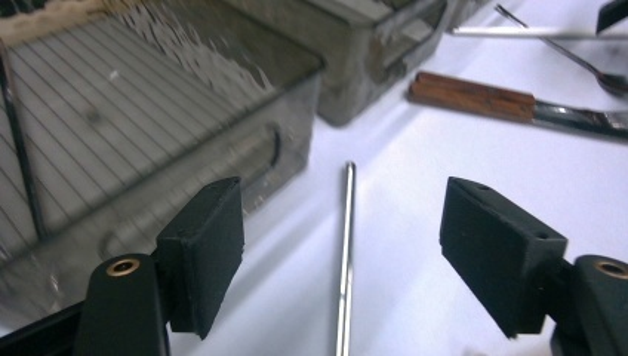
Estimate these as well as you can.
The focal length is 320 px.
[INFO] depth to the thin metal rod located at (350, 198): 8 in
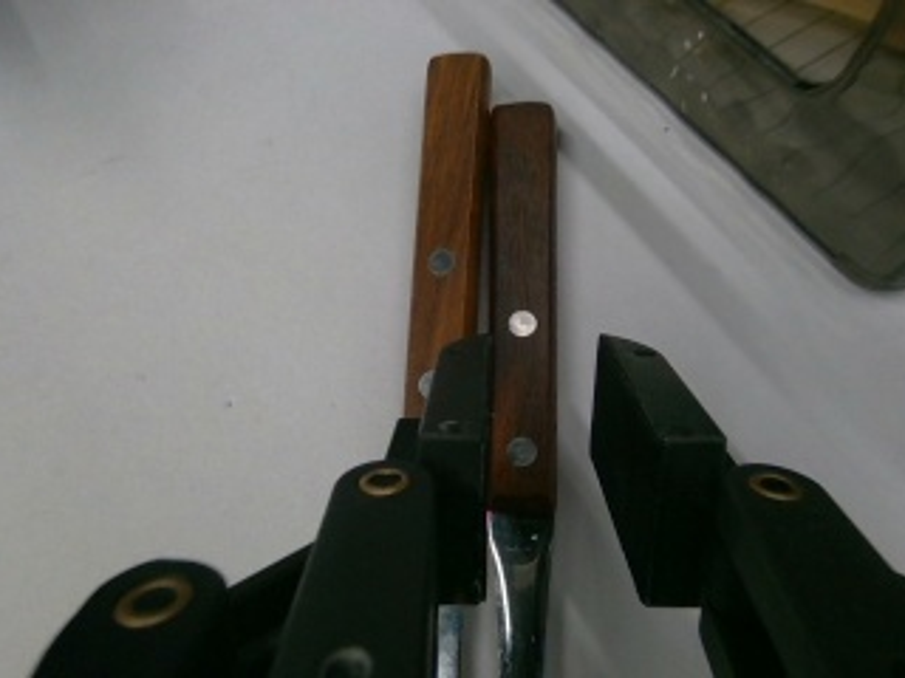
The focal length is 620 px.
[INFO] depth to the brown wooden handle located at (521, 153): 6 in
